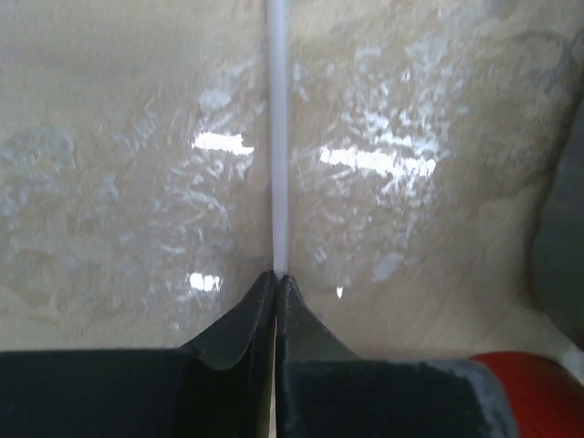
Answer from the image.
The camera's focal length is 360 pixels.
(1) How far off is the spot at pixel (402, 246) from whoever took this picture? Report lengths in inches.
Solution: Approximately 6.0 in.
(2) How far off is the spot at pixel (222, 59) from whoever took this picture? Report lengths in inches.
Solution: Approximately 5.2 in.
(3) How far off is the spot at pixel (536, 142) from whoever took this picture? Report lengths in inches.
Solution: Approximately 5.7 in.
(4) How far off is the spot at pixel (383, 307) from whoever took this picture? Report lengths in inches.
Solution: Approximately 6.2 in.
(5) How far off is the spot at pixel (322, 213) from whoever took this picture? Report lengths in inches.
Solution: Approximately 5.8 in.
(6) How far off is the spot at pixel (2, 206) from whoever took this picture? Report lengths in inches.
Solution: Approximately 5.5 in.
